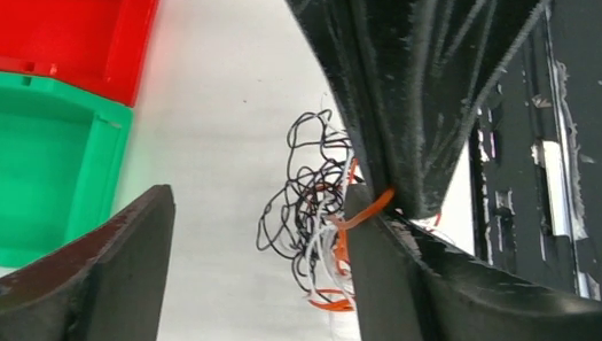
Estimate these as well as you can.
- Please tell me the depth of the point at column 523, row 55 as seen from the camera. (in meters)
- 0.398 meters.
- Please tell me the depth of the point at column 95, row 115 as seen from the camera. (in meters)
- 0.335 meters.
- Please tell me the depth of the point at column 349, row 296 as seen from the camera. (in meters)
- 0.356 meters.
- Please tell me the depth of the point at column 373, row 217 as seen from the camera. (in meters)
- 0.117 meters.
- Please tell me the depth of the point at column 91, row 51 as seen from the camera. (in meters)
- 0.391 meters.
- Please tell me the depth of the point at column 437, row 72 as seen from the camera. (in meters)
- 0.089 meters.
